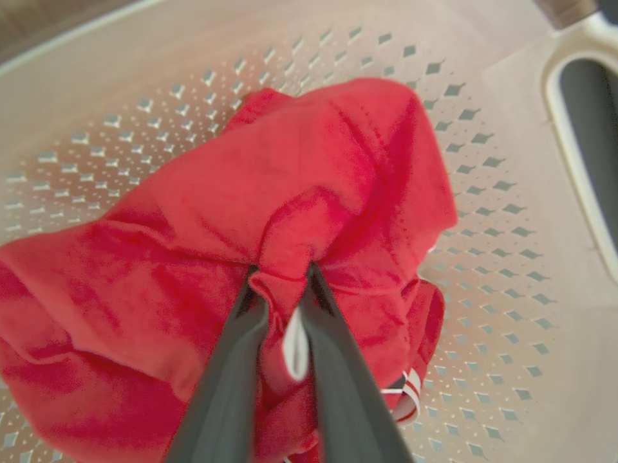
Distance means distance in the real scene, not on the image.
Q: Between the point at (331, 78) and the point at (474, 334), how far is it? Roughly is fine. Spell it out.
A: sixteen centimetres
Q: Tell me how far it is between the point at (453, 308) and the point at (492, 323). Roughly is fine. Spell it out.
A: two centimetres
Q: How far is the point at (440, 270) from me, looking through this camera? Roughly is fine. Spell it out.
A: twenty centimetres
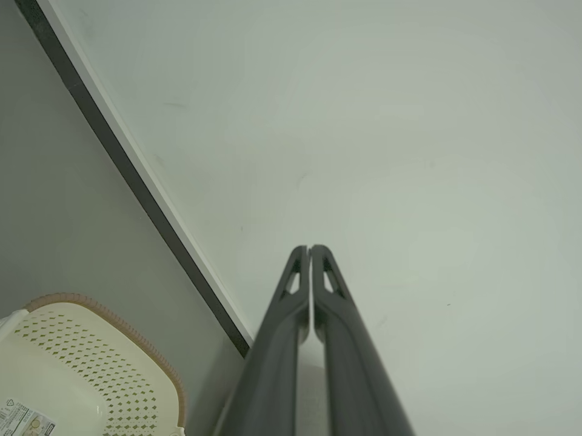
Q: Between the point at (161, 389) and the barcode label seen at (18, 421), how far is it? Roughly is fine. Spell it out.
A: eighteen centimetres
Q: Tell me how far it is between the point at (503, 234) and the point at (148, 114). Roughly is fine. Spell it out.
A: seventy-four centimetres
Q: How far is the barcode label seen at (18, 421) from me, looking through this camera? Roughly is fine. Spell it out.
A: thirty-seven centimetres
